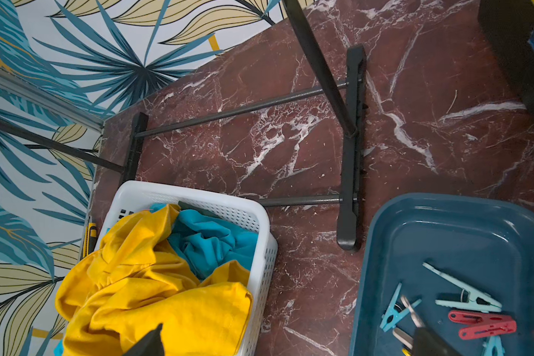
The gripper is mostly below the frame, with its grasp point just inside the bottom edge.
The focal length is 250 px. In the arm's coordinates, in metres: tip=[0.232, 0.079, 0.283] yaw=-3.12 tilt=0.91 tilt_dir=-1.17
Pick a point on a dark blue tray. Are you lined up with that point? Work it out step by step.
Dark blue tray: pixel (374, 287)
Spot straight below the gripper: (381, 313)
Offset right in the image ≈ -0.002 m
Offset up in the image ≈ 0.028 m
Image right, in the arm's axes = (cos(yaw), sin(yaw)) = (cos(-3.12), sin(-3.12)) = (-1.000, -0.022)
Image up, in the arm's axes = (-sin(yaw), cos(yaw)) = (0.022, -1.000)
Move = offset right × image right + offset up × image up = -0.002 × (-1.000, -0.022) + 0.028 × (0.022, -1.000) = (0.003, -0.028) m
New position = tip + move = (0.232, 0.079) + (0.003, -0.028) = (0.235, 0.051) m
Length of the move = √(0.003² + (-0.028)²) = 0.028 m
Lined up (within 0.02 m)? 0.028 ≥ 0.02, so no
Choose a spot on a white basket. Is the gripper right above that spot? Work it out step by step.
White basket: pixel (264, 248)
Spot straight below the gripper: (381, 313)
Offset right in the image ≈ -0.115 m
Offset up in the image ≈ 0.067 m
Image right, in the arm's axes = (cos(yaw), sin(yaw)) = (cos(-3.12), sin(-3.12)) = (-1.000, -0.022)
Image up, in the arm's axes = (-sin(yaw), cos(yaw)) = (0.022, -1.000)
Move = offset right × image right + offset up × image up = -0.115 × (-1.000, -0.022) + 0.067 × (0.022, -1.000) = (0.116, -0.064) m
New position = tip + move = (0.232, 0.079) + (0.116, -0.064) = (0.348, 0.015) m
Length of the move = √(0.116² + (-0.064)²) = 0.132 m
Lined up (within 0.02 m)? 0.132 ≥ 0.02, so no
